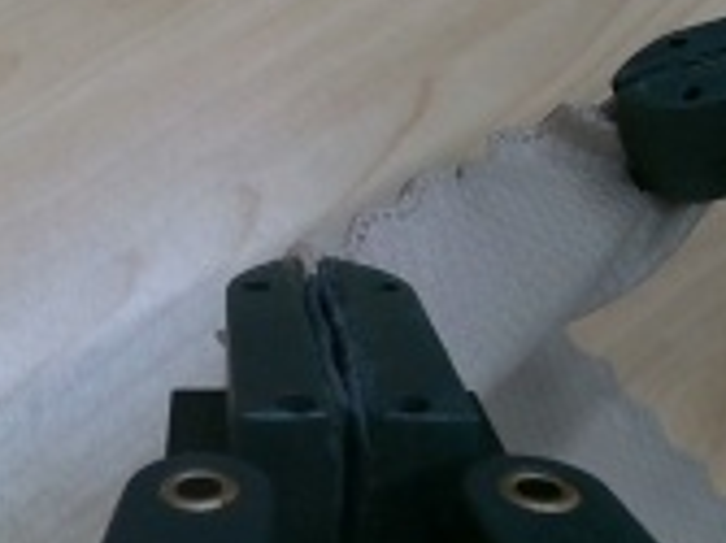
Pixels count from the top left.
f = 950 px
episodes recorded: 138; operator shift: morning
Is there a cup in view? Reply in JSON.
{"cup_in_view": false}
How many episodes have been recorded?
138 episodes have been recorded.
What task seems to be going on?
Handling a piece of fabric with two grippers
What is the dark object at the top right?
It looks like the tip of another black gripper.
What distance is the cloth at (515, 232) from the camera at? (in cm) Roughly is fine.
16 cm
